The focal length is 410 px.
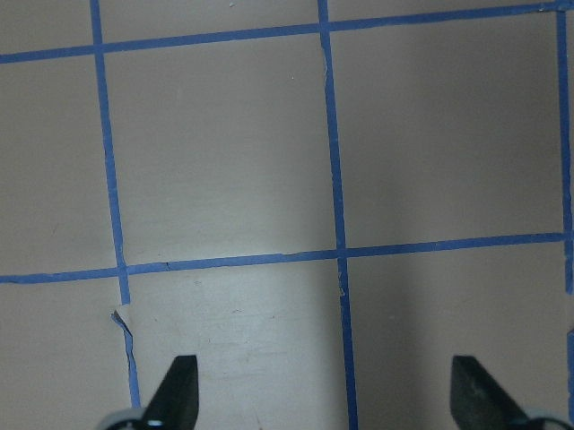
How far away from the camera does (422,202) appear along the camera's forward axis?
1.451ft

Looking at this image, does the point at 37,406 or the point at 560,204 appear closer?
the point at 560,204

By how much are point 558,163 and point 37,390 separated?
0.62 m

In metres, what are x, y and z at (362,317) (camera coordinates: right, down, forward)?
(0.078, 0.113, 0.453)

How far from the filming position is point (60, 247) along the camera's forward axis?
1.497 ft

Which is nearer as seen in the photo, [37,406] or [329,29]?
[329,29]

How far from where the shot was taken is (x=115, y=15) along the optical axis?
0.44m

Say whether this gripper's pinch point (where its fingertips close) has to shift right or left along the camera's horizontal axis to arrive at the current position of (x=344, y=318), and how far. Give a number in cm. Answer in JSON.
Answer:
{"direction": "right", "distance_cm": 4.7}

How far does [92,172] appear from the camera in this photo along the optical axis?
0.45m

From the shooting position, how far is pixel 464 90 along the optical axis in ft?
1.42

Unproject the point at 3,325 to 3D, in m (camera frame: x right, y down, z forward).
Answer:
(-0.324, 0.126, 0.464)

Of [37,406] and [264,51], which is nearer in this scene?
[264,51]

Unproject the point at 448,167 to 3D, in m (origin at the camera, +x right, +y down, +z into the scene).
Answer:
(0.167, -0.050, 0.439)

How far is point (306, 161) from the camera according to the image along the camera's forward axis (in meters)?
0.44

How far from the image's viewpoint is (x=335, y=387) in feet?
1.51

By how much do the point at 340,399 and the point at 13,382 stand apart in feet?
1.22

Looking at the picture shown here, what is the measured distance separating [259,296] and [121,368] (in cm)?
17.7

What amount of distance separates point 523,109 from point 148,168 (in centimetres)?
40.2

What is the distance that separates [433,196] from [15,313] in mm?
479

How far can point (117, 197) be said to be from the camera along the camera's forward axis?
451 mm

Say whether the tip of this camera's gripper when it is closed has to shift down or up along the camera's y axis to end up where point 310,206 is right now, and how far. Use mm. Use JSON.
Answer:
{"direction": "up", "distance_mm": 67}

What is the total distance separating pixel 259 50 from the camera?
435 mm

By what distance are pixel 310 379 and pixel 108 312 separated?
23.6cm

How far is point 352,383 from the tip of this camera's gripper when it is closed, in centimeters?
32.9

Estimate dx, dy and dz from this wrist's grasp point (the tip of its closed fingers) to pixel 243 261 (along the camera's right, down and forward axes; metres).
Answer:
(-0.064, -0.007, 0.291)
